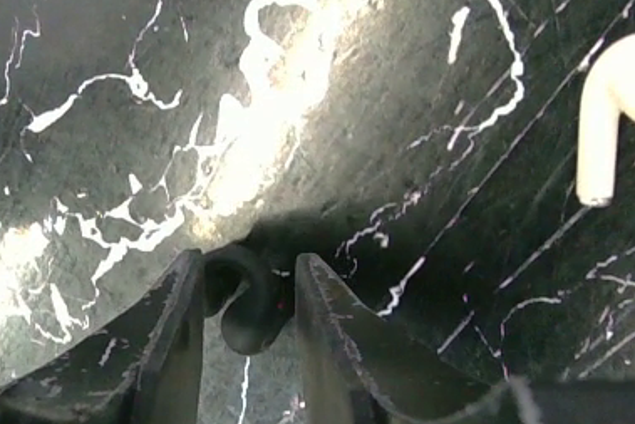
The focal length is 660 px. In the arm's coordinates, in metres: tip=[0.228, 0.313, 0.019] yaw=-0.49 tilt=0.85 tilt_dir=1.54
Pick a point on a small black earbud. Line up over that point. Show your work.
Small black earbud: pixel (247, 305)
Where the gripper would land: (258, 261)
Offset right in the image ≈ -0.002 m
Offset up in the image ≈ -0.010 m
Image right, in the arm's axes = (cos(yaw), sin(yaw)) = (cos(-0.49), sin(-0.49)) = (0.882, -0.471)
Image up, in the arm's axes = (-sin(yaw), cos(yaw)) = (0.471, 0.882)
Move = offset right * image right + offset up * image up = -0.002 * (0.882, -0.471) + (-0.010) * (0.471, 0.882) = (-0.006, -0.008) m
Goal = tip + move = (0.228, 0.313) + (-0.006, -0.008) = (0.222, 0.305) m
Distance to move = sqrt((-0.006)^2 + (-0.008)^2) = 0.010 m
Lined up before moving (within 0.02 m)? 0.010 < 0.02, so yes
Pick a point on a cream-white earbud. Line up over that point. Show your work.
Cream-white earbud: pixel (632, 99)
Where the gripper would land: (258, 261)
Offset right in the image ≈ 0.074 m
Offset up in the image ≈ 0.038 m
Image right, in the arm's axes = (cos(yaw), sin(yaw)) = (cos(-0.49), sin(-0.49)) = (0.882, -0.471)
Image up, in the arm's axes = (-sin(yaw), cos(yaw)) = (0.471, 0.882)
Move = offset right * image right + offset up * image up = 0.074 * (0.882, -0.471) + 0.038 * (0.471, 0.882) = (0.083, -0.001) m
Goal = tip + move = (0.228, 0.313) + (0.083, -0.001) = (0.311, 0.312) m
Distance to move = sqrt(0.083^2 + (-0.001)^2) = 0.083 m
Lined up before moving (within 0.02 m)? 0.083 >= 0.02, so no
